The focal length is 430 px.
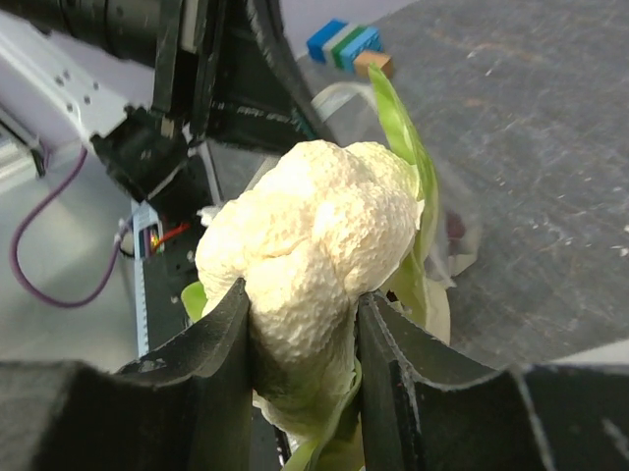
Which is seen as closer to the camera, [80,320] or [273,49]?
[273,49]

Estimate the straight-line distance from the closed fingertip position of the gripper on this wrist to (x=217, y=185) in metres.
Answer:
0.442

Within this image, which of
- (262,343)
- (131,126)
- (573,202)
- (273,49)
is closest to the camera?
(262,343)

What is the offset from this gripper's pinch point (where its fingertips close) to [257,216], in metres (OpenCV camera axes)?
(-0.015, -0.023, -0.022)

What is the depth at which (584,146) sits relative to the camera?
0.433 meters

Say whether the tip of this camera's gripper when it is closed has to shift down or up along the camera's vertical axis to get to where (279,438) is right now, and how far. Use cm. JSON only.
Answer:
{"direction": "down", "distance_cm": 15.6}

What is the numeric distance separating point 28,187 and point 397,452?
0.812m

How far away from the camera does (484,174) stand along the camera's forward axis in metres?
0.451

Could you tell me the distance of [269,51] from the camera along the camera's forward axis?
0.213m

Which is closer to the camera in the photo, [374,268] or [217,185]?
[374,268]

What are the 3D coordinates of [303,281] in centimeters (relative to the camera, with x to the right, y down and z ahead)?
(-0.3, 1.2, 11.6)

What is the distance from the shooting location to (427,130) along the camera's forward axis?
20.11 inches

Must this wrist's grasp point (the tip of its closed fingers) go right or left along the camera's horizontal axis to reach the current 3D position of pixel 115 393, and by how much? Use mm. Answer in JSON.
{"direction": "left", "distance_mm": 18}

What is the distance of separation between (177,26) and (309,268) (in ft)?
0.474

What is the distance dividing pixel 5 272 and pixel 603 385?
28.92 inches

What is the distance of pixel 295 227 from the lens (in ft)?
0.410

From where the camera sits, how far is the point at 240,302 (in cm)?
11.5

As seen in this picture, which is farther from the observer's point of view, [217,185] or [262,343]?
[217,185]

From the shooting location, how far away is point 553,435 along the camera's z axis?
33mm

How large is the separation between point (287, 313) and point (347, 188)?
43 millimetres

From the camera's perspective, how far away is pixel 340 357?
0.410 feet

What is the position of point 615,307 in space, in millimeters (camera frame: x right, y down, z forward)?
(242, 58, 340)

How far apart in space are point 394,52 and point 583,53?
23.9cm

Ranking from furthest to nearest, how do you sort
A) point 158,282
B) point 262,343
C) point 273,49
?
point 158,282 → point 273,49 → point 262,343

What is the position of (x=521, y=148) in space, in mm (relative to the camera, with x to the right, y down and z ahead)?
(222, -93, 456)

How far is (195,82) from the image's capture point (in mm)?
228

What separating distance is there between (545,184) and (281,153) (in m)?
0.301
